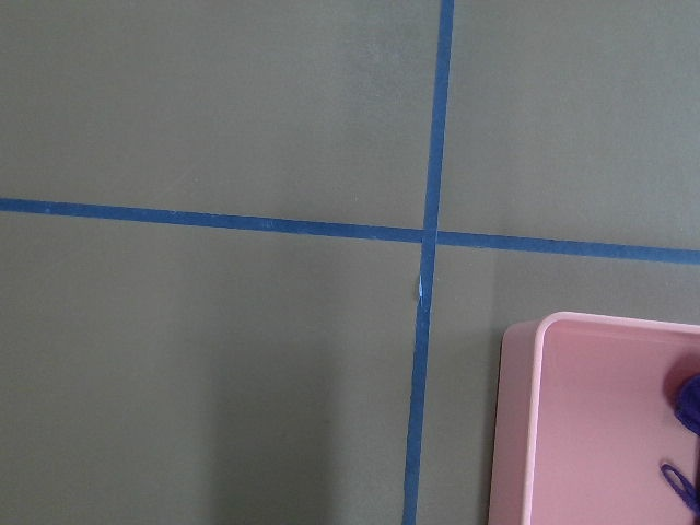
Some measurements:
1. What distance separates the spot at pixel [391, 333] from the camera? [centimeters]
Looks like 37.0 cm.
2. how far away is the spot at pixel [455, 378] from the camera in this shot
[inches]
The camera is 14.4 in from the spot at pixel [455, 378].
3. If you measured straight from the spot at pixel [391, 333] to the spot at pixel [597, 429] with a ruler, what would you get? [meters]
My estimate is 0.160 m.
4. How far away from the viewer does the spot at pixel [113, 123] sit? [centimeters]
Somewhere near 39.2 cm.
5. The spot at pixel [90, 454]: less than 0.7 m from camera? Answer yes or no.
Yes.
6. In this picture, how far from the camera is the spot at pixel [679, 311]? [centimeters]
Its depth is about 36.3 cm.
